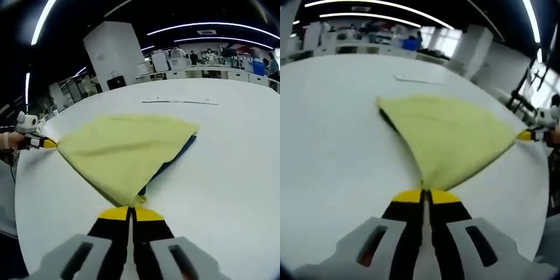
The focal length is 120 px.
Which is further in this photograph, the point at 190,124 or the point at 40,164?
the point at 40,164

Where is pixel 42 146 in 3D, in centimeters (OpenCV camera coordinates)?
(-31.7, 1.4, 30.9)

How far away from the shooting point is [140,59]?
2.852m

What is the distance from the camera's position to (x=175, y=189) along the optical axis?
13.4 centimetres

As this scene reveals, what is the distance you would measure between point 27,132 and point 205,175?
49.5cm

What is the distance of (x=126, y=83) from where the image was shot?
263.4cm

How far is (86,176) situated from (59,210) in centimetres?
7.6

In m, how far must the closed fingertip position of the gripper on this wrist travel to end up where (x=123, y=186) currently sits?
0.031

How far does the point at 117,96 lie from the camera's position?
2.711ft

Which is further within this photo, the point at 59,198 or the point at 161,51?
the point at 161,51

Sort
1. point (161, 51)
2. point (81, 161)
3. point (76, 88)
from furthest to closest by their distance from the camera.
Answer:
point (76, 88), point (161, 51), point (81, 161)

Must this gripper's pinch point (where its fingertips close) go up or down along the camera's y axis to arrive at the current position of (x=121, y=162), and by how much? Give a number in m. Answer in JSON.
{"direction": "up", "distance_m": 0.030}

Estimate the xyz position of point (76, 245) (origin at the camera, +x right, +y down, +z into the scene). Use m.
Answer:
(-0.032, 0.056, 0.040)

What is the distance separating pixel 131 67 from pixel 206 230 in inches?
126.20

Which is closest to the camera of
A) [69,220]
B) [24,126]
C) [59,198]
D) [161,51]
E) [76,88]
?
[69,220]

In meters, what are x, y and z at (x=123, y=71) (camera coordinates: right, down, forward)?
(-0.360, -1.589, 2.507)

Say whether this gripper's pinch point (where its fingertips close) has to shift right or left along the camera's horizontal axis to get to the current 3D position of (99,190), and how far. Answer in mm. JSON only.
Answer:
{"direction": "left", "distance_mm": 57}

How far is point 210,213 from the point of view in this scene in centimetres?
9.4

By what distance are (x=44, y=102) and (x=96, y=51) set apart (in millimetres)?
3631

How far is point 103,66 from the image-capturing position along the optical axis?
262.5 cm

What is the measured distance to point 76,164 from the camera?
22.2 cm

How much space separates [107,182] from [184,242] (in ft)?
0.441

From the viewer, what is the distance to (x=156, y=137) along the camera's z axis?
0.221m

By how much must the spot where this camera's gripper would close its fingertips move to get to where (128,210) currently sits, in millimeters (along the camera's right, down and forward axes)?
(-9, -2, -26)

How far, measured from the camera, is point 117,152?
0.694 ft

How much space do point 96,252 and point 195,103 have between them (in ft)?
1.326

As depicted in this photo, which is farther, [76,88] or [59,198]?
[76,88]
